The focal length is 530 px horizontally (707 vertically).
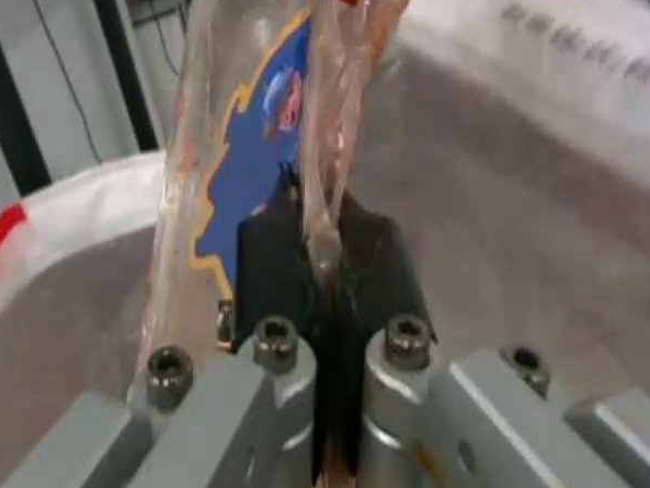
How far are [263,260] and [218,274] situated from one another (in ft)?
0.102

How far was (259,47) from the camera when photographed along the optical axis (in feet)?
0.448

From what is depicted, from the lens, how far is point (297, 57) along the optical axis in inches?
5.12

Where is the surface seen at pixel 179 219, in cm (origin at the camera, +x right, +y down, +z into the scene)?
(-4.1, -0.5, 14.6)

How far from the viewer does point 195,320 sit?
0.456 ft

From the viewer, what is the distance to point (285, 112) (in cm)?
13.0

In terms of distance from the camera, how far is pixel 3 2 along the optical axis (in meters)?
0.881

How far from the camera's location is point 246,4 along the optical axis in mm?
140

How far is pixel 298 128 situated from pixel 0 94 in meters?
0.786

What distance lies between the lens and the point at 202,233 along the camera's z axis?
0.139 meters

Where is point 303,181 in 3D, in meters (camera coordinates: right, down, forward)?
(-0.005, -0.011, 0.119)

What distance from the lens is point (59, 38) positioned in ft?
3.416

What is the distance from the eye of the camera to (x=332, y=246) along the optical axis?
114mm

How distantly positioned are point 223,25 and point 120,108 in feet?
4.072

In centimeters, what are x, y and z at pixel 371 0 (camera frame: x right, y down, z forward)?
(1.1, -4.3, 12.5)

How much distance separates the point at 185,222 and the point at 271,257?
0.044m
